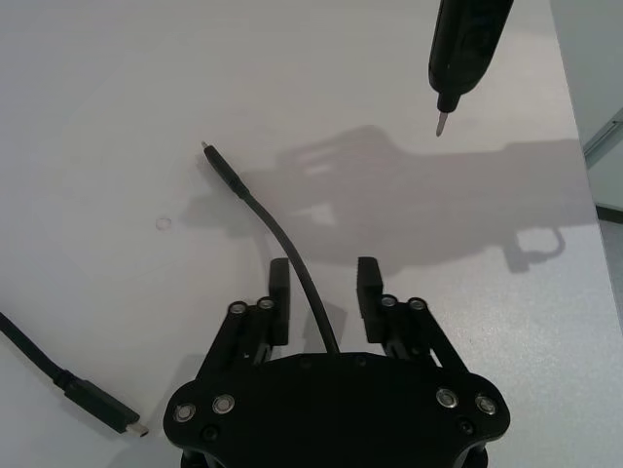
Along the optical axis, point column 447, row 180 is offset behind point column 598, row 367 by 1.8 inches.
Along the optical axis, point column 504, row 136 is offset behind point column 170, row 332 by 3.0 inches.
Along the optical axis, point column 324, row 50 is offset behind point column 594, row 244 by 2.4 inches.
The z-distance from the camera to point column 444, row 274 is 7.7 inches.
The distance from point column 598, row 367 to point column 447, row 180 is 4.7 inches.
Point column 170, row 332 and point column 504, row 136 are 9.0 inches apart.
From point column 324, row 50 to point column 594, row 244 it is 8.3 inches.
